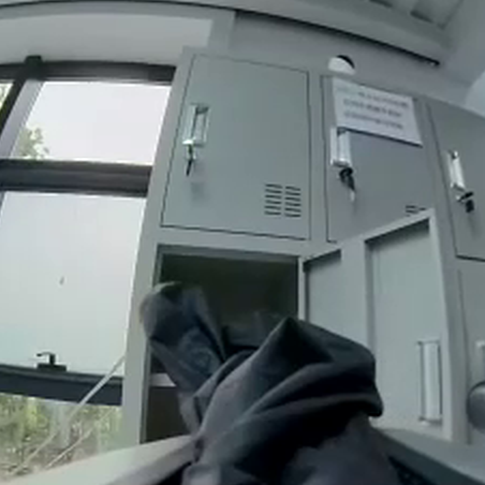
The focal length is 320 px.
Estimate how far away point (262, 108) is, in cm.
61.4
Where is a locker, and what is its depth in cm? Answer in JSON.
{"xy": [241, 155], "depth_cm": 57.6}
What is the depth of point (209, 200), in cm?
54.0
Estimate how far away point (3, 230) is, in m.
1.10
